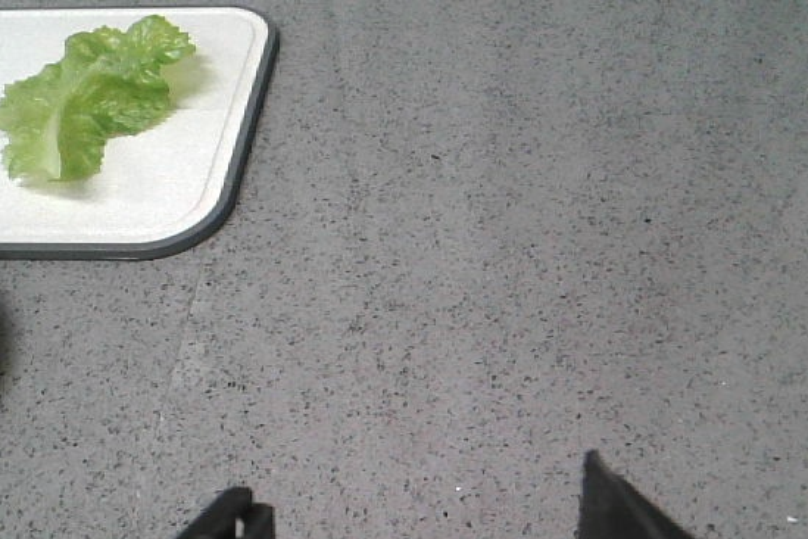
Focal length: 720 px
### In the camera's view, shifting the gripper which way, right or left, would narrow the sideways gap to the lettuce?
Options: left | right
left

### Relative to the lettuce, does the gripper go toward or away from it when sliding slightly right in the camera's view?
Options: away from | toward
away from

